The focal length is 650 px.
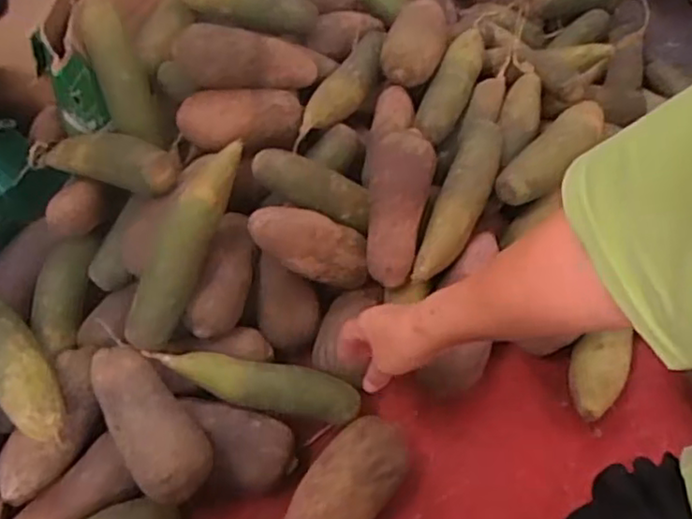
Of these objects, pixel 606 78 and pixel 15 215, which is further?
pixel 606 78

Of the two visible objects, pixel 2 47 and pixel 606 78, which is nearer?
pixel 2 47

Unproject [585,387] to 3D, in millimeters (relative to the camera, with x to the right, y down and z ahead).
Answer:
(263, 140, 722)

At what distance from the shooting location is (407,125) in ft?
2.658

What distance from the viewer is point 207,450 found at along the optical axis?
596 mm

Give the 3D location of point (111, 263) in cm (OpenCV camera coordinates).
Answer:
(-26.6, 0.5, 72.5)

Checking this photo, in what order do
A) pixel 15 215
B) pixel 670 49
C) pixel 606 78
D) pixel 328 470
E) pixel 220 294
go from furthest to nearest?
pixel 670 49
pixel 606 78
pixel 15 215
pixel 220 294
pixel 328 470

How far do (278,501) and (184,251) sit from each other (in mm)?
275

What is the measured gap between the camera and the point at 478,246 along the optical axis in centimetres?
76.3

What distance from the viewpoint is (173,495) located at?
570 mm

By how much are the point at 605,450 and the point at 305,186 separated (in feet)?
1.429

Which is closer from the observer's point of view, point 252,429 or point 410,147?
point 252,429

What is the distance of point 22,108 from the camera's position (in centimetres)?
83.2

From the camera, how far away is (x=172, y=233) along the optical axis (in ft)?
2.173

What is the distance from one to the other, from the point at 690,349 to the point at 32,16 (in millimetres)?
983

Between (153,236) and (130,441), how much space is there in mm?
209

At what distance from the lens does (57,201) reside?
69.5 cm

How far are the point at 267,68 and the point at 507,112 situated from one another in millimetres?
310

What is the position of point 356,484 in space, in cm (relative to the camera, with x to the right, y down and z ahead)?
(0.9, 21.1, 60.8)

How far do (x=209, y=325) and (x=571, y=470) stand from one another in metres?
0.416

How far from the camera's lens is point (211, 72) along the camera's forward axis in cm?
76.5

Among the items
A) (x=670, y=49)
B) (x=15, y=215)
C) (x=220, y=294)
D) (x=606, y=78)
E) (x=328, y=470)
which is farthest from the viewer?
(x=670, y=49)

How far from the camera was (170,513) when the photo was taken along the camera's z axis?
0.622m
